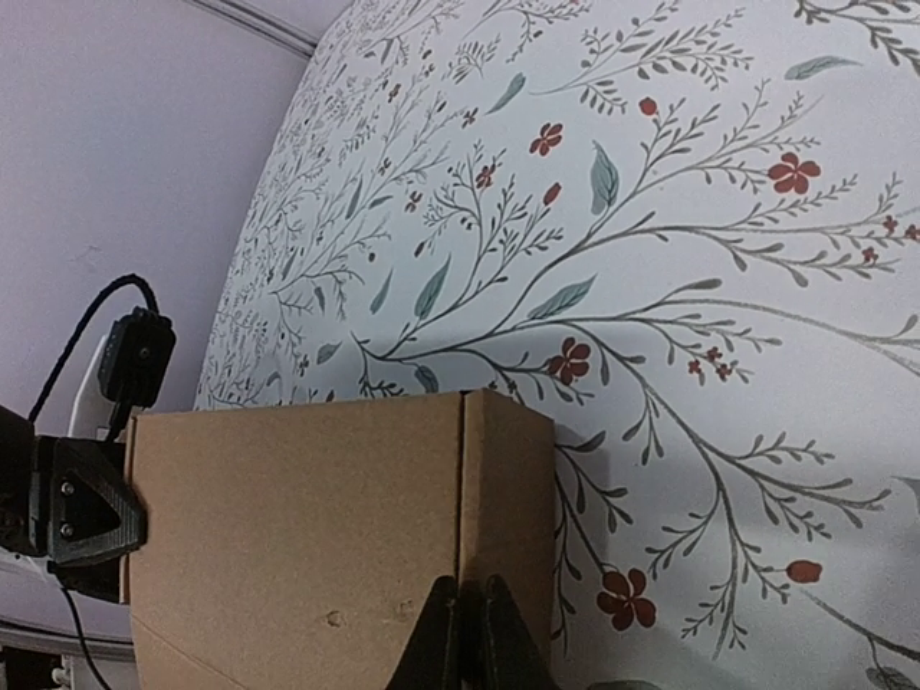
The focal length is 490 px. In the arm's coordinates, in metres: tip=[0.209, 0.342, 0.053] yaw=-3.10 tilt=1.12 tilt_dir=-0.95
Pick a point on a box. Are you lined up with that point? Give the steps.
Box: pixel (308, 523)
Going straight down, the gripper lands at: (467, 594)
Error right in the picture ≈ -0.047 m
Error up in the picture ≈ 0.016 m
Picture right, in the arm's axes = (cos(yaw), sin(yaw)) = (cos(-3.10), sin(-3.10)) = (-0.999, -0.042)
Picture up, in the arm's axes = (-sin(yaw), cos(yaw)) = (0.042, -0.999)
Move = error right × picture right + error up × picture up = -0.047 × (-0.999, -0.042) + 0.016 × (0.042, -0.999) = (0.048, -0.014) m
Target = tip + move = (0.209, 0.342) + (0.048, -0.014) = (0.257, 0.328) m
Length of the move = √(0.048² + (-0.014)²) = 0.050 m
Lined up (within 0.02 m)? 0.050 ≥ 0.02, so no
